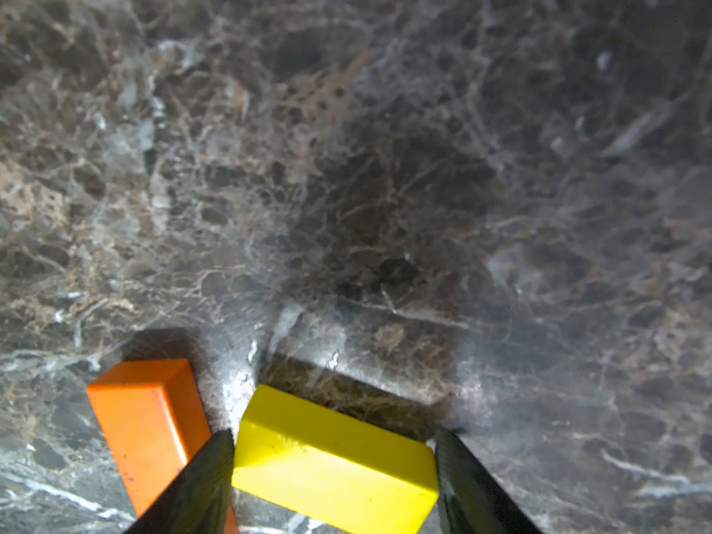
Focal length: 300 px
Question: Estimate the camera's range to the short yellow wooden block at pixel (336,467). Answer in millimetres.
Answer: About 86 mm.

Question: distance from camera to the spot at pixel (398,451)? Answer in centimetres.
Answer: That's 9.2 cm.

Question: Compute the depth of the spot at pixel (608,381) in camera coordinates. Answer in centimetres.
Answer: About 9.2 cm from the camera.

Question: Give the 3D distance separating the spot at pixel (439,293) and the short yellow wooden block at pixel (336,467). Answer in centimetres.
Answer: About 5.6 cm, straight-line.

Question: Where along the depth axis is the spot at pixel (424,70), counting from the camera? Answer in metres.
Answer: Looks like 0.073 m.

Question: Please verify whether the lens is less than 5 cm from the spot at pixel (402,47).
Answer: No

